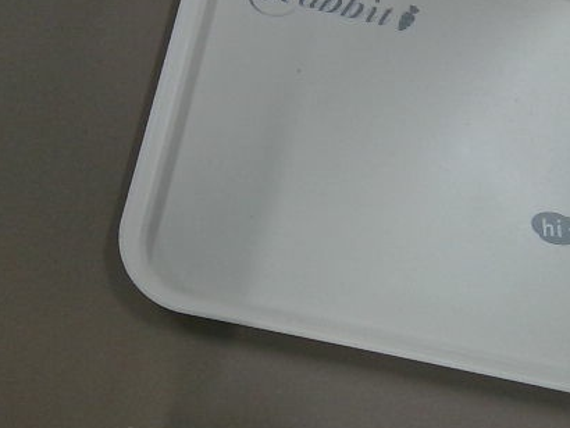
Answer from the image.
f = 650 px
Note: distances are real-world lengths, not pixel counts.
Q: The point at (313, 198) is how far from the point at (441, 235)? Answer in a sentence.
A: From the point at (441, 235) to the point at (313, 198) it is 6 centimetres.
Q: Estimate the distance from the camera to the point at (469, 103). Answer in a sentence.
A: From the viewpoint of this photo, the point at (469, 103) is 33 centimetres away.
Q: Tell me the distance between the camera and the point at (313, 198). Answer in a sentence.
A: The range from the camera to the point at (313, 198) is 31 centimetres.
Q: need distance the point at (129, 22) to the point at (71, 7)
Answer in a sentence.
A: The point at (129, 22) and the point at (71, 7) are 3 centimetres apart.
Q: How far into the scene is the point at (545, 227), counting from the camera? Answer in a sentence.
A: The point at (545, 227) is at a depth of 31 centimetres.
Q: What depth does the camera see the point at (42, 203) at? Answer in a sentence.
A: The distance from the camera to the point at (42, 203) is 29 centimetres.
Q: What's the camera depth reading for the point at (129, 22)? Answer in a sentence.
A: Looking through the camera, the point at (129, 22) is about 32 centimetres away.
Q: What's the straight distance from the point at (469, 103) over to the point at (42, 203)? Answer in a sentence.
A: Between the point at (469, 103) and the point at (42, 203), the distance is 21 centimetres.
